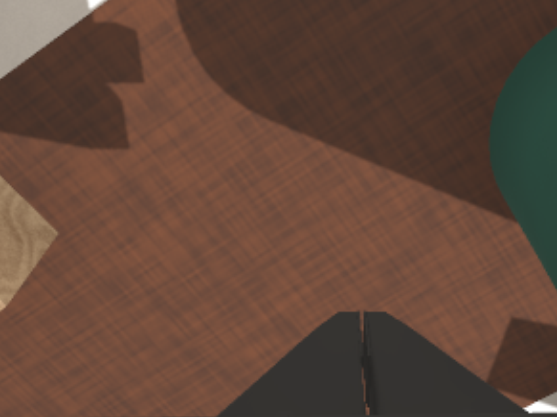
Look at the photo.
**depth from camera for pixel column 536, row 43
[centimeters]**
22.6 centimeters

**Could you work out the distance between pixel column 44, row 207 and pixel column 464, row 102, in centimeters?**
14.5 centimeters

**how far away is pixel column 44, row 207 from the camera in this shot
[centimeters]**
25.9 centimeters

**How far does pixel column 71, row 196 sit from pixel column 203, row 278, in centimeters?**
5.3 centimeters

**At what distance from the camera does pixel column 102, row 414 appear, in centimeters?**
29.5 centimeters

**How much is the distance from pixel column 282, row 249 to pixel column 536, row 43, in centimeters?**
10.9 centimeters

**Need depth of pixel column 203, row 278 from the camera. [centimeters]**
26.8 centimeters

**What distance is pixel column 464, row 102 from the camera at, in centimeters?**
23.6 centimeters

